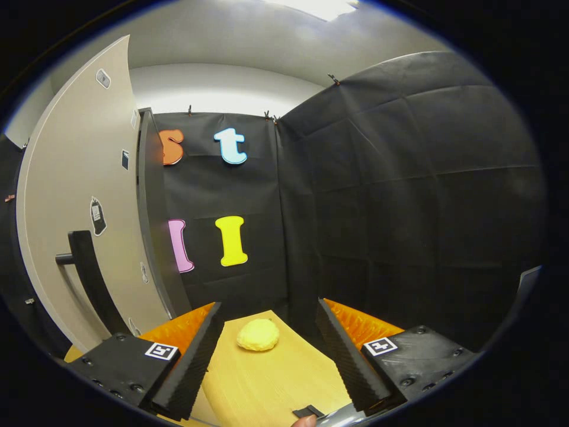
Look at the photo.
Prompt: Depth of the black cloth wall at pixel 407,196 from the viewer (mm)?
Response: The black cloth wall at pixel 407,196 sits about 519 mm away.

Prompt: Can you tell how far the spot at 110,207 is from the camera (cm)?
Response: It's roughly 17.4 cm from the lens.

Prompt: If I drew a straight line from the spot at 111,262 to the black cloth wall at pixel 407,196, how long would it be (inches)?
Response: Somewhere around 28.1 in.

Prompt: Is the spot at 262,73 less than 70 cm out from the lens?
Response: no

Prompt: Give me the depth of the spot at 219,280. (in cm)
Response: Approximately 88.9 cm.

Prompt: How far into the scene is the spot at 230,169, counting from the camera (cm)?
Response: I'd estimate 95.8 cm.

